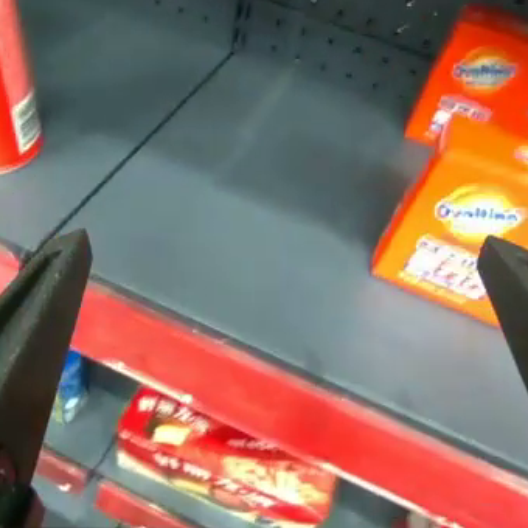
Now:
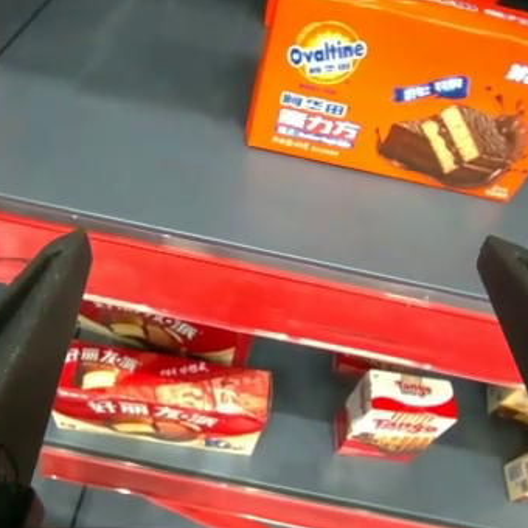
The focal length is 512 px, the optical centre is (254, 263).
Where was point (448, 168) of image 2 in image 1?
out of view
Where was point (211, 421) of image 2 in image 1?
[268, 503]
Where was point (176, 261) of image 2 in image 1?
[280, 392]
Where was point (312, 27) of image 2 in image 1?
[467, 190]
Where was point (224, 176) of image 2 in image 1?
[342, 305]
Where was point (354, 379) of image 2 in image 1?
hidden
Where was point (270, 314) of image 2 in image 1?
[364, 464]
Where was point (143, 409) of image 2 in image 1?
[205, 474]
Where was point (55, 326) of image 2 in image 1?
on the gripper
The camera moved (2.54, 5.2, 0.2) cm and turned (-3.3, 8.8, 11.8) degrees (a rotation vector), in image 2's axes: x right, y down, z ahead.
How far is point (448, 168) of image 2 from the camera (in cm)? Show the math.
Match in image 1: out of view, so can't triangulate
Estimated depth ≈ 31.5 cm
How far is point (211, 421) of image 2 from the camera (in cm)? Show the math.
Match in image 1: (268, 503)
Lens distortion: small
Without the rotation = (268, 503) rotated by (3.3, -8.8, -11.8) degrees = (235, 468)
Shift in y = 468 - 421 = 47 px
Pixels from centre = 468 - 263 = 205 px
Depth = (focal length × move down - pixels from centre × move ahead) / shift = (512 × 5.2 - 205 × 0.2) / 47 = (2662.4 - 41) / 47 = 2621.4 / 47 = 55.8 cm
